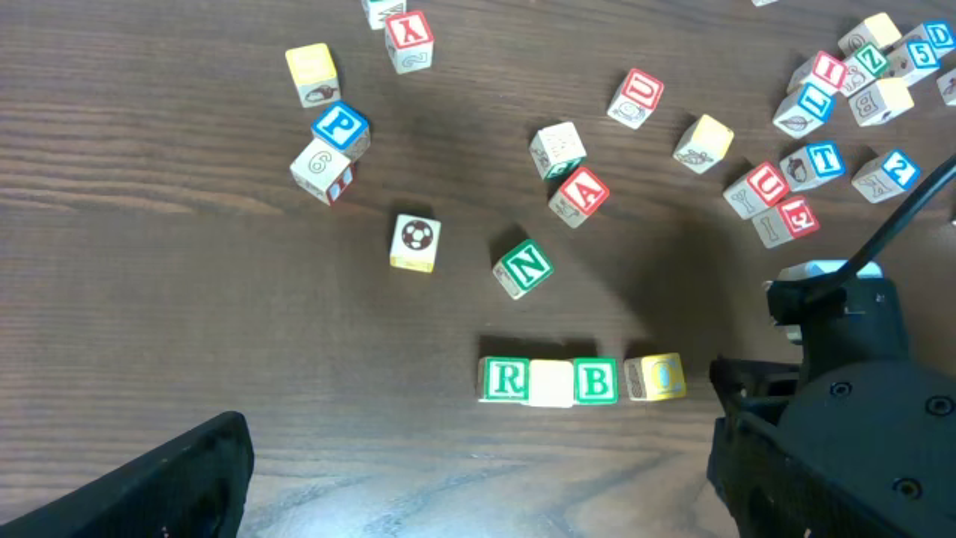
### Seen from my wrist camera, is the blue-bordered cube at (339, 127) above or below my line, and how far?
12 mm up

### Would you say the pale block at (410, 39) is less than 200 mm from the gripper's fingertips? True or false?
False

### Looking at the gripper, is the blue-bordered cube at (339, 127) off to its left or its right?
Left

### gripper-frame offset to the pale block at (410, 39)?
54 mm left / 68 mm up / 333 mm forward

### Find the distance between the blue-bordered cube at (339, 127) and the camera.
338 mm

